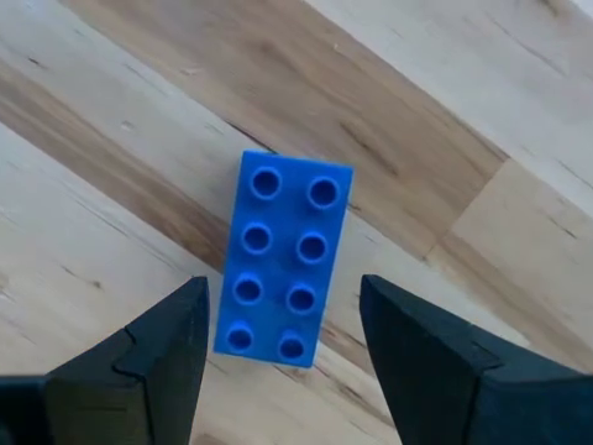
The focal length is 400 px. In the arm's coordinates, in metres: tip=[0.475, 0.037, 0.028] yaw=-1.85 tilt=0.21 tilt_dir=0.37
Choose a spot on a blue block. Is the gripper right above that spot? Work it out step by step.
Blue block: at (283, 257)
Going straight down, the gripper lands at: (289, 280)
Error right in the image ~ -0.002 m
Error up in the image ~ 0.007 m
Image right, in the arm's axes = (cos(yaw), sin(yaw)) = (cos(-1.85), sin(-1.85)) = (-0.276, -0.961)
Image up, in the arm's axes = (-sin(yaw), cos(yaw)) = (0.961, -0.276)
Move = error right * image right + error up * image up = -0.002 * (-0.276, -0.961) + 0.007 * (0.961, -0.276) = (0.007, 0.000) m
New position = tip + move = (0.475, 0.037) + (0.007, 0.000) = (0.482, 0.037) m
Distance to move = sqrt(0.007**2 + 0.000**2) = 0.007 m
Lined up (within 0.02 m)? 0.007 < 0.02, so yes
